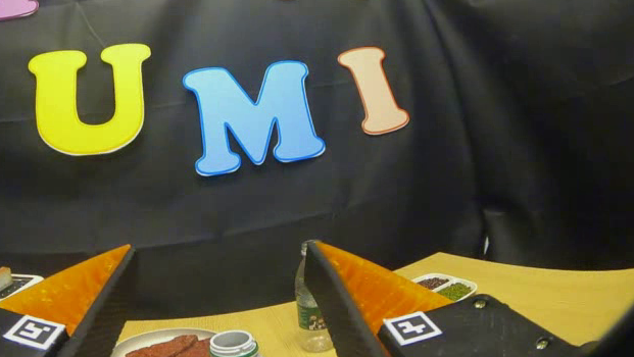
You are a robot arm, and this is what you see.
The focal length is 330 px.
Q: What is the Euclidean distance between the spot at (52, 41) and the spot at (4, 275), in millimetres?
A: approx. 660 millimetres
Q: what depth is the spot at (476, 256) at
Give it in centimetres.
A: approx. 108.8 centimetres
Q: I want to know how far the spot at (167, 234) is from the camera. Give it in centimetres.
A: approx. 69.6 centimetres
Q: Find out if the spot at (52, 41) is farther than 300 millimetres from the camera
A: yes
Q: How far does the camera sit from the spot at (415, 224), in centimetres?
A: approx. 98.0 centimetres
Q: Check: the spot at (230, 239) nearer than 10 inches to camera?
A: no
